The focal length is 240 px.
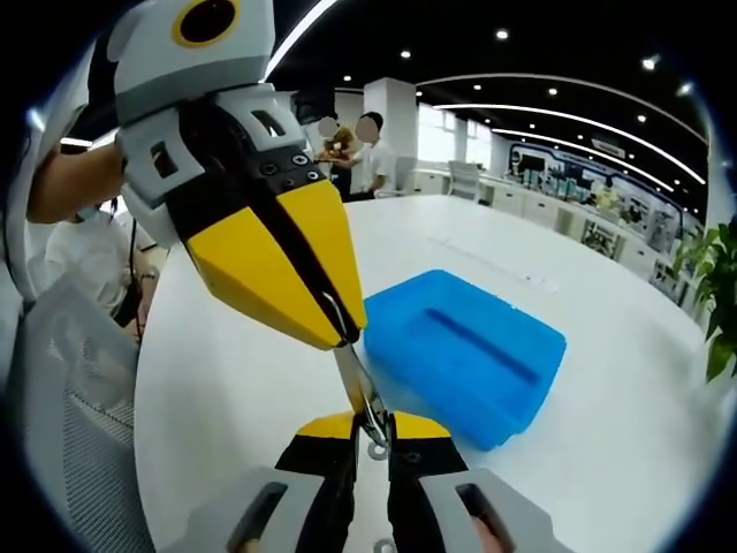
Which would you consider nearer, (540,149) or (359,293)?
(359,293)

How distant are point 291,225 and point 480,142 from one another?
613.6 centimetres

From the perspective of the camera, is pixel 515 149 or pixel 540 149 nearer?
pixel 540 149

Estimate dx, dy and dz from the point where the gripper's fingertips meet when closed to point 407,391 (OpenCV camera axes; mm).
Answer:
(26, 22, 71)

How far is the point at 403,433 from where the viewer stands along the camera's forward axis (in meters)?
0.079

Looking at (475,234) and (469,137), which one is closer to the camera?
(475,234)

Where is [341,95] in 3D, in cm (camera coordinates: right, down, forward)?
(-54.6, -357.0, 329.6)

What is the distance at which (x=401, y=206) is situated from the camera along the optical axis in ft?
2.594

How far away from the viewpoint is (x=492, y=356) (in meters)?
0.222

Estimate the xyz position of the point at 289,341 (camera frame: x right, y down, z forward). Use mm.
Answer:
(-87, 51, 244)

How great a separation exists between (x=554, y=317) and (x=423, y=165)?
4372mm

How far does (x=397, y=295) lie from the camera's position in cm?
24.6

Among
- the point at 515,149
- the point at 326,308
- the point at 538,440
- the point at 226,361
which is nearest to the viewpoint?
the point at 326,308

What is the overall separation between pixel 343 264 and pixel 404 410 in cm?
15.7

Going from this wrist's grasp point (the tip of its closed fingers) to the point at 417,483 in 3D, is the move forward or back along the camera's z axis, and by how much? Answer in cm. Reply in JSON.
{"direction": "back", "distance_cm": 7.4}

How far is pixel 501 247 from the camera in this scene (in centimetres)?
50.4

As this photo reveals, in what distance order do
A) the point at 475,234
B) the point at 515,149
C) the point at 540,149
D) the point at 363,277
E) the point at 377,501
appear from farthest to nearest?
1. the point at 515,149
2. the point at 540,149
3. the point at 475,234
4. the point at 363,277
5. the point at 377,501

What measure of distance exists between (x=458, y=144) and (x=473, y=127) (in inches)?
24.73

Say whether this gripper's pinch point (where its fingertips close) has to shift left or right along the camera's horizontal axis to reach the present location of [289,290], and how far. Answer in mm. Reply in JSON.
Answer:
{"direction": "left", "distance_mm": 24}

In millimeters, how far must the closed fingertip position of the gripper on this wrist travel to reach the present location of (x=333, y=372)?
96

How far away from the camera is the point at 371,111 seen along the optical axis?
3038 millimetres

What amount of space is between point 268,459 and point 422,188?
10.755 feet

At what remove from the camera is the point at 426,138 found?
4156 mm

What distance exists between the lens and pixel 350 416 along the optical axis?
0.293 feet

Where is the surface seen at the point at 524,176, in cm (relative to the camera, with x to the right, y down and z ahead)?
(301.4, -229.7, 371.9)

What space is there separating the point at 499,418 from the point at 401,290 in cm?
15.6

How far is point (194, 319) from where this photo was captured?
266 mm
